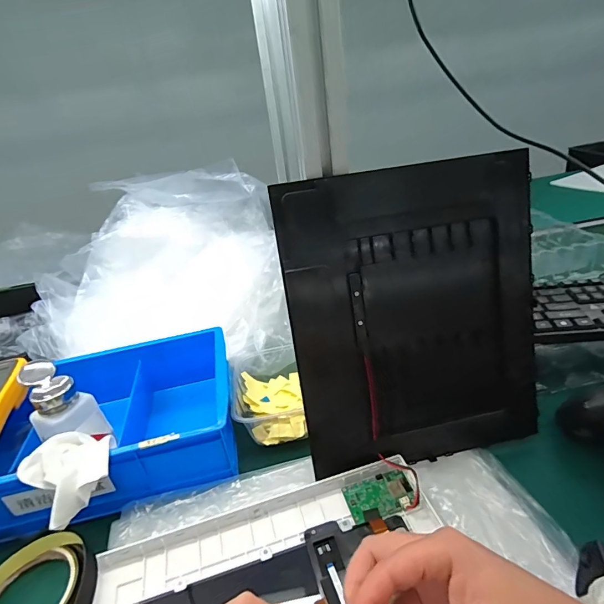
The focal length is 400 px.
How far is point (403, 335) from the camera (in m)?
0.380
